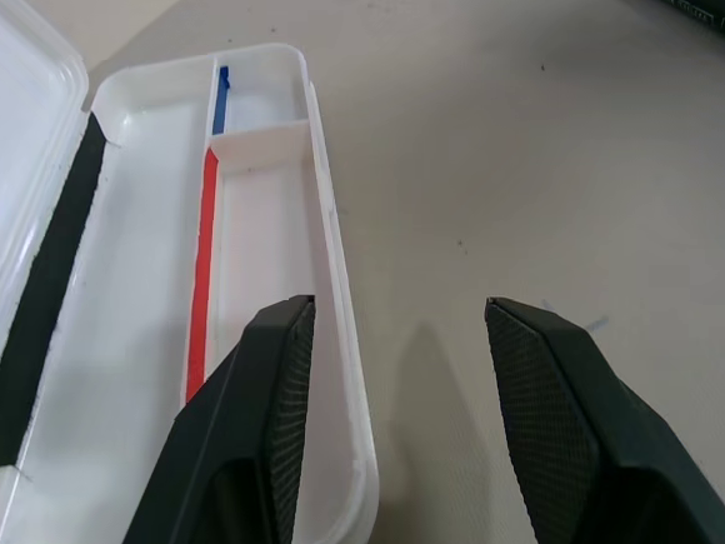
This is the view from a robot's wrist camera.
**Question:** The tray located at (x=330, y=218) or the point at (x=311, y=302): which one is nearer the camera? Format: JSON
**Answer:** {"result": "point at (x=311, y=302)"}

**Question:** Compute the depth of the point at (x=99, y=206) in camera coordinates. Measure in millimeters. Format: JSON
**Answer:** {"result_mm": 184}

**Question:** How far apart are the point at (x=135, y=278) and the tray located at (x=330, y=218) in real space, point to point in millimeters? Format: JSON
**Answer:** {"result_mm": 68}

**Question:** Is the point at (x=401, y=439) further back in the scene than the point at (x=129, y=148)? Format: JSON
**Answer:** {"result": false}

